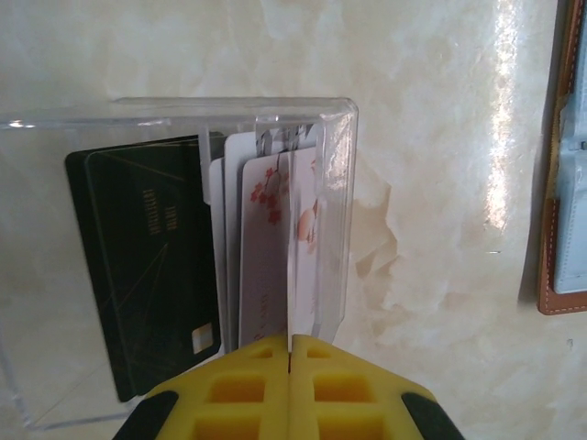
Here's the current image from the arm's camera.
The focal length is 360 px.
How far does point (163, 230) lie from the point of view of this shot in centimeters? Number only.
11.4
In this picture, how far from the camera is point (266, 75) in centimeters? Number only.
13.9
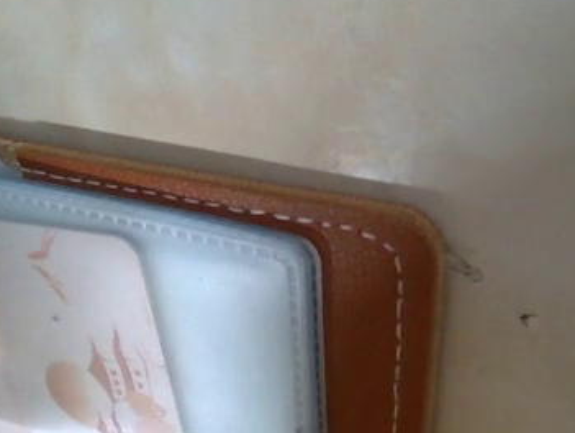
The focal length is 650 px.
How far does point (167, 15) lie from the point of view of this shot in centimeters? Number only.
7.3
In this picture, how far from the camera is point (238, 232) in centimeters? Number only.
7.6
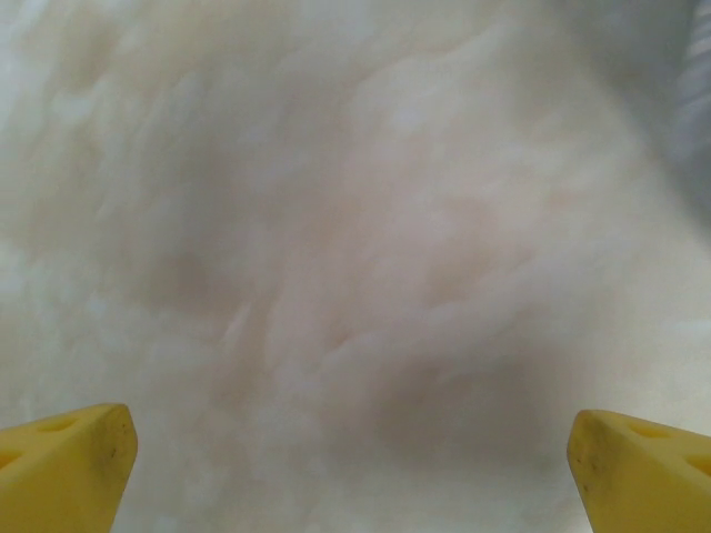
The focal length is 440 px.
How far does point (683, 32) lie from the point of view of this shot in centimeters? Number only.
10.9
In this picture, how far from the camera is point (196, 300) in centimeters? Number only.
16.1
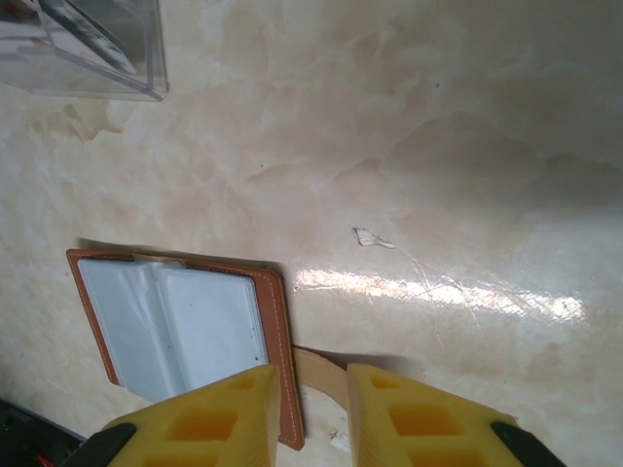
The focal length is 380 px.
How far does point (224, 23) lie from the point of view of this shot in centimeters? Number only.
14.6
In this picture, how far from the camera is point (608, 269) in centimeters? Number only.
11.5
